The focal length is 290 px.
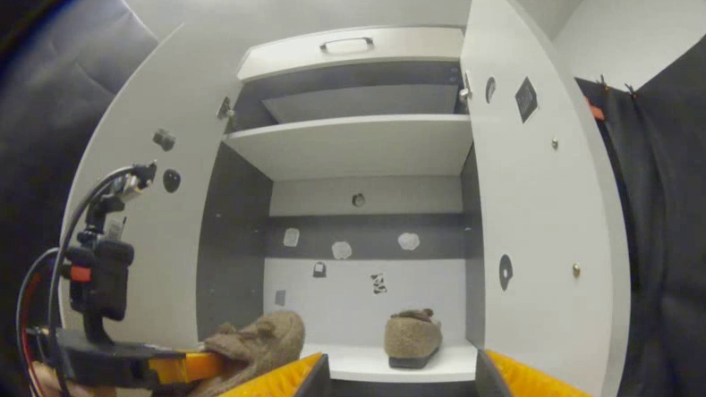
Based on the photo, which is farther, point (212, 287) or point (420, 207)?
point (420, 207)

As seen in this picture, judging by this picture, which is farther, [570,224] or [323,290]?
[323,290]

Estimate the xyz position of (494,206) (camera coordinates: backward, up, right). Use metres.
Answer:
(-0.308, -0.008, 0.165)

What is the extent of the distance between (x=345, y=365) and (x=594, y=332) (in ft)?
1.178

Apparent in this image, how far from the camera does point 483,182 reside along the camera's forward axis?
0.358m

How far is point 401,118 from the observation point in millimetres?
484

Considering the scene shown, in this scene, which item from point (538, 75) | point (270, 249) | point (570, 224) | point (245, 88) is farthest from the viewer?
point (270, 249)

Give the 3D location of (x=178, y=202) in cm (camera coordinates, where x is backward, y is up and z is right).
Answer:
(-39.5, 0.4, -27.9)

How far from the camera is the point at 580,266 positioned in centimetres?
12.4

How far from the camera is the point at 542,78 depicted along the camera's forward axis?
6.63 inches

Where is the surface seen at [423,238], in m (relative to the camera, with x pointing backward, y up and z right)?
(-0.643, -0.104, 0.164)

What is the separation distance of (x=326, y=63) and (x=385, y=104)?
205 mm

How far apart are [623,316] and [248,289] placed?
667mm

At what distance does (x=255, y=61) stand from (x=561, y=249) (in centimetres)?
72.5

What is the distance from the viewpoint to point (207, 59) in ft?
1.400

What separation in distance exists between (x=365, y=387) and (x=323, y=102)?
0.789 metres

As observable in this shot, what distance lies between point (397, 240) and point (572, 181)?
53.2 centimetres

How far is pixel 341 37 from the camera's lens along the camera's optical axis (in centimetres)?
58.8

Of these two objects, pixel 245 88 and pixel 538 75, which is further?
pixel 245 88

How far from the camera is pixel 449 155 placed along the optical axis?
0.588m

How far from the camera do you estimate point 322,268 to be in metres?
0.667

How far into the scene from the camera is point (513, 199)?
0.808 ft

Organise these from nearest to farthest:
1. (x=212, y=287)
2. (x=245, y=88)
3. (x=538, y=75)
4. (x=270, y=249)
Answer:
(x=538, y=75), (x=212, y=287), (x=245, y=88), (x=270, y=249)
